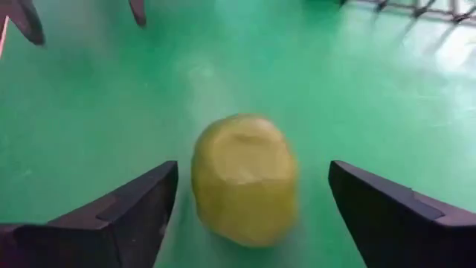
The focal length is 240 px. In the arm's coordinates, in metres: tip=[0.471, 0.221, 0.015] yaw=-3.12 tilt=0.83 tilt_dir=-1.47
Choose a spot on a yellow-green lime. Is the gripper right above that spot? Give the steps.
Yellow-green lime: pixel (245, 179)
Spot straight below the gripper: (261, 176)
Error right in the image ≈ -0.005 m
Error up in the image ≈ -0.008 m
Image right, in the arm's axes = (cos(yaw), sin(yaw)) = (cos(-3.12), sin(-3.12)) = (-1.000, -0.022)
Image up, in the arm's axes = (-sin(yaw), cos(yaw)) = (0.022, -1.000)
Move = error right × image right + error up × image up = -0.005 × (-1.000, -0.022) + (-0.008) × (0.022, -1.000) = (0.005, 0.008) m
Target = tip + move = (0.471, 0.221) + (0.005, 0.008) = (0.476, 0.229) m
Distance to move = √(0.005² + 0.008²) = 0.009 m
Lined up (within 0.02 m)? 0.009 < 0.02, so yes
